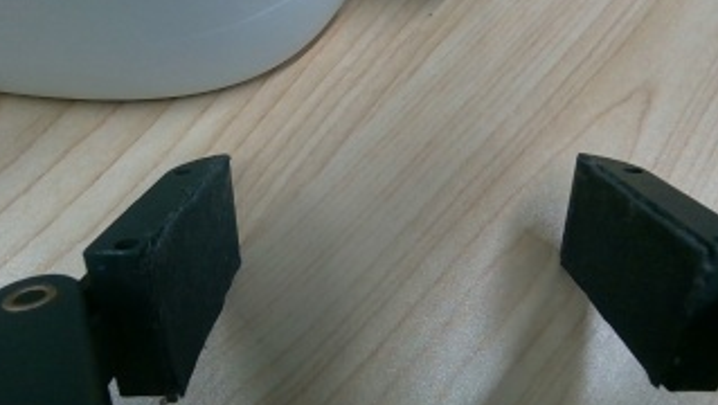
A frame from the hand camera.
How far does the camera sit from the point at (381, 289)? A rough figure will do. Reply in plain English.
The point at (381, 289) sits about 4 inches away.
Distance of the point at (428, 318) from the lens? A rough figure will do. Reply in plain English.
The camera is 4 inches from the point at (428, 318).
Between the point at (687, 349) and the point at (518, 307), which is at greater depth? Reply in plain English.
Farther: the point at (518, 307)
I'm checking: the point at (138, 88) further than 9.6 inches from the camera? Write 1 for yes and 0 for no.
0
